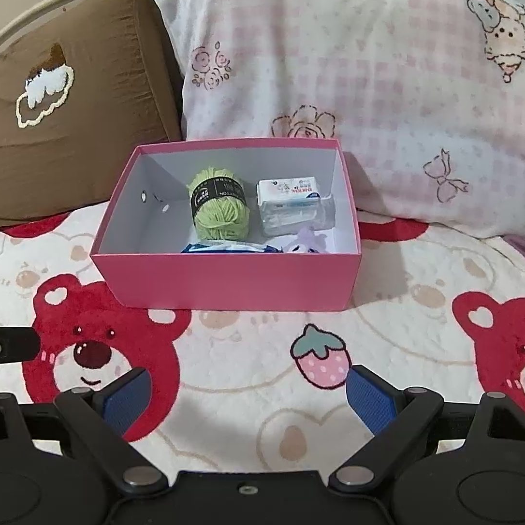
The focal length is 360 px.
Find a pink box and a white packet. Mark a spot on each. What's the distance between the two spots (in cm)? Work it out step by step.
Pink box: pixel (229, 282), depth ≈ 38.8 cm
White packet: pixel (290, 204), depth ≈ 47.1 cm
Difference in the image plane ≈ 13.1 cm
Depth difference = 47.1 − 38.8 = 8.3 cm
Straight-line distance = √(difference in the image plane² + depth difference²) = √(13.1² + 8.3²) = 15.5 cm
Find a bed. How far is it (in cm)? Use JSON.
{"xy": [250, 372], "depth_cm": 38.9}
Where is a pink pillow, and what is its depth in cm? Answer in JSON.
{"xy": [371, 76], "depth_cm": 40.1}
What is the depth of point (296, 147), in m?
0.46
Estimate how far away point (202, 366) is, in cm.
39.9
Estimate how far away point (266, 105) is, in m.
0.46
